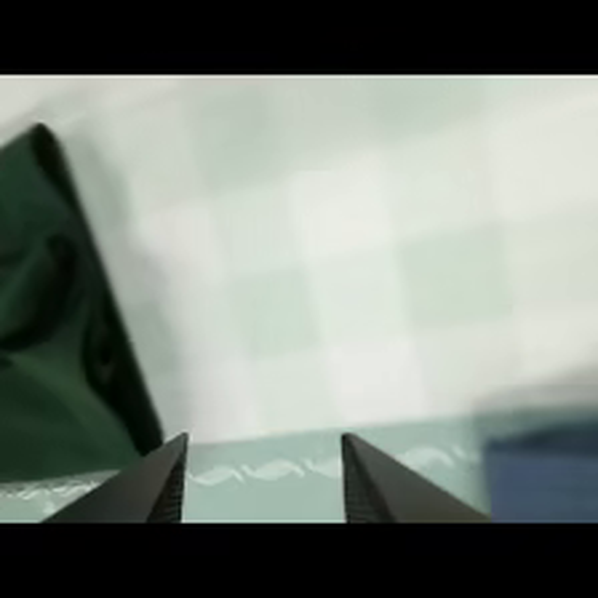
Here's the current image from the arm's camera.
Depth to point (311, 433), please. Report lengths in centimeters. 31.0 cm
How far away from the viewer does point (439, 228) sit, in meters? 0.256 m
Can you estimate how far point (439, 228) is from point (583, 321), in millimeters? 67 mm
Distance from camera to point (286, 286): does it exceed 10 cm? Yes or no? yes
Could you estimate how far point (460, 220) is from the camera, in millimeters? 251 mm
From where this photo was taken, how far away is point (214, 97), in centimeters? 27.9 cm
